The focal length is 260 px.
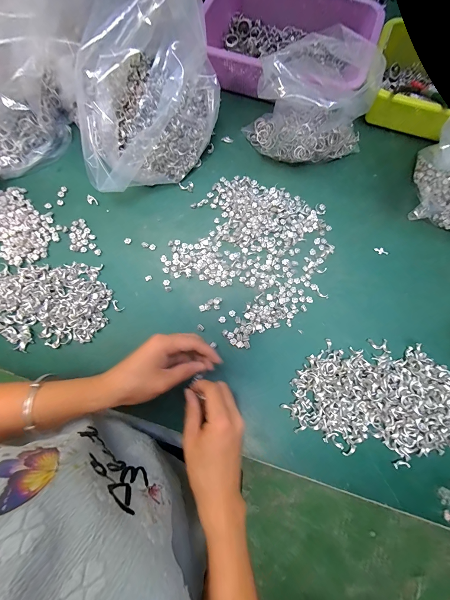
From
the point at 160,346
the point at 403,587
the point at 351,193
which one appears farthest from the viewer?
the point at 403,587

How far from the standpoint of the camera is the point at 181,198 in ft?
1.418

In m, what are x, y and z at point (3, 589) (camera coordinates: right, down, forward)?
(-0.117, 0.152, 0.136)

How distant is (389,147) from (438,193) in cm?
12.2

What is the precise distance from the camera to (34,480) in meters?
0.176

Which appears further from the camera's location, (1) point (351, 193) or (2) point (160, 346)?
(1) point (351, 193)

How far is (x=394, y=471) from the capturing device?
12.50 inches

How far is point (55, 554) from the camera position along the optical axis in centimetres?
15.6

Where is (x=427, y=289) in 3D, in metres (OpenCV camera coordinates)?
(0.309, -0.016, 0.394)

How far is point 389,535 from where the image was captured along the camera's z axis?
2.974 feet

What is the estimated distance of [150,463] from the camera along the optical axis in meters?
0.283

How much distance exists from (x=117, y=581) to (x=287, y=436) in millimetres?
226

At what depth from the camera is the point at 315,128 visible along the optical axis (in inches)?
16.46

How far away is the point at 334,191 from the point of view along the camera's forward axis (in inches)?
17.47

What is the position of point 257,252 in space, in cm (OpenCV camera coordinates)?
(5.1, -7.4, 40.4)

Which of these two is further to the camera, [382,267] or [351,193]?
[351,193]

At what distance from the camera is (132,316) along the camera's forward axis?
37.8 cm

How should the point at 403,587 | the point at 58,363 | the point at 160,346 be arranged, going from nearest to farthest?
1. the point at 160,346
2. the point at 58,363
3. the point at 403,587

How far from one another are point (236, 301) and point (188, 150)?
0.863ft

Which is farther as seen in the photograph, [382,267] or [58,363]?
[382,267]

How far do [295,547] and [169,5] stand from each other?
1.325 m

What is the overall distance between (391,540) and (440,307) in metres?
1.010

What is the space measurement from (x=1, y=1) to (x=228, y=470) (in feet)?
1.975
